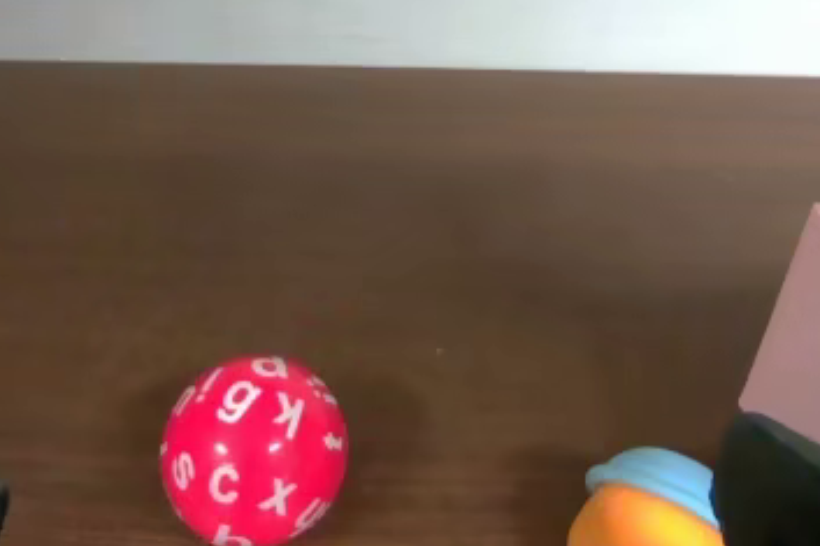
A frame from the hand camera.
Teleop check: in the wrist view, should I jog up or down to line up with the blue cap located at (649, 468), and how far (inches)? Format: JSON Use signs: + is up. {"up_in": -4.3}
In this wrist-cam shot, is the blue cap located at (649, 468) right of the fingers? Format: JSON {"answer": true}
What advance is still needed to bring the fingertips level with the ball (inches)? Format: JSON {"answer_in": 4.4}
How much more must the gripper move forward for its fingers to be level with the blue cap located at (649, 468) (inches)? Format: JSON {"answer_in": 4.1}
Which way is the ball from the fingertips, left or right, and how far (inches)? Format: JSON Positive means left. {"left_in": 1.3}
